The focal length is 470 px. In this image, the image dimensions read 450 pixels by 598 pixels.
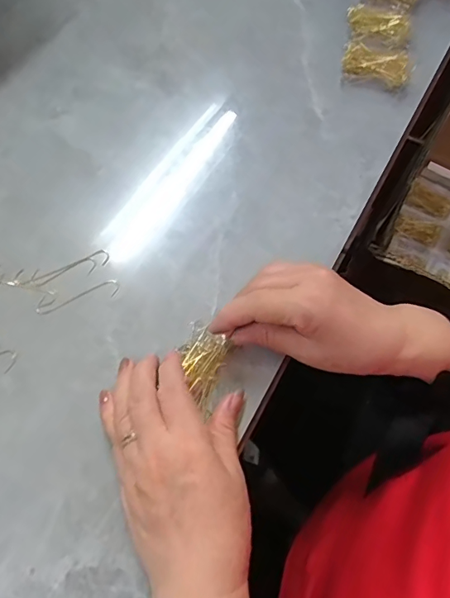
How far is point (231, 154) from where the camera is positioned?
1.419ft

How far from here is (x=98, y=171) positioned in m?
0.42

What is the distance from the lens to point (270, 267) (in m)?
0.33

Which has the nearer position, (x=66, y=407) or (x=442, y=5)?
(x=66, y=407)

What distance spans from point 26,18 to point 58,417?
45.1 cm

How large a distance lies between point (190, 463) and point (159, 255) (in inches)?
6.80

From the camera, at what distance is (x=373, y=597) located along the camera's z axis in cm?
26.1

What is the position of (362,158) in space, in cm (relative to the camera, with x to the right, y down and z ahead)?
(13.4, -13.7, 43.4)

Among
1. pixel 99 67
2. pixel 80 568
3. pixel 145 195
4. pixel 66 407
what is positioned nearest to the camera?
pixel 80 568

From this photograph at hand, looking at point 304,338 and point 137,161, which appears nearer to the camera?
point 304,338

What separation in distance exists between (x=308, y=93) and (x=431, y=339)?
0.951 feet

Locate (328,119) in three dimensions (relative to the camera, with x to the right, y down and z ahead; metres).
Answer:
(0.107, -0.186, 0.455)

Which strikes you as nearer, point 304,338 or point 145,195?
point 304,338

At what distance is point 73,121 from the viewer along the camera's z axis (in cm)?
44.8

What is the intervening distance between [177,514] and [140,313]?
149 millimetres

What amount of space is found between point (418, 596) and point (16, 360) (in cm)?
29.3

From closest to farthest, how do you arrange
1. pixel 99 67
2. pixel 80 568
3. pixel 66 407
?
1. pixel 80 568
2. pixel 66 407
3. pixel 99 67

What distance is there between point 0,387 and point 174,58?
36.7 centimetres

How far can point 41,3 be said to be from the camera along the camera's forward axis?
52.4 centimetres

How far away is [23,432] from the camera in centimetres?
34.2

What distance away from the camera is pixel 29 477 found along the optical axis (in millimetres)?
332

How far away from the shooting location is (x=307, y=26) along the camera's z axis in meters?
0.50

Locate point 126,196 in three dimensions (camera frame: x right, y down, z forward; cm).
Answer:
(-8.7, -9.2, 41.3)
